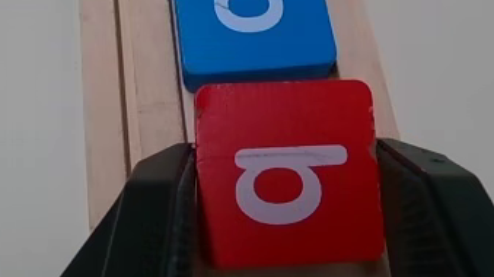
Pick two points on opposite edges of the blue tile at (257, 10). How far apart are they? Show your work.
Real size ≈ 3.0 cm
Edges: (177, 19), (325, 3)
Size in pixels = √((325 - 177)² + (19 - 3)²) = 149 px
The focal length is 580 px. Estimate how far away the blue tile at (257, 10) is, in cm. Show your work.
Distance from the camera = focal length × real size / size in pixels = 580 × 3.0 / 149 = 11.7 cm
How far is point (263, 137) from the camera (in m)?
0.10
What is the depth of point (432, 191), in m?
0.07
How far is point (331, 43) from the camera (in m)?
0.12
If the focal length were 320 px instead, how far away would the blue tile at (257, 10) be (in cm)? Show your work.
Distance from the camera = focal length × real size / size in pixels = 320 × 3.0 / 149 = 6.4 cm
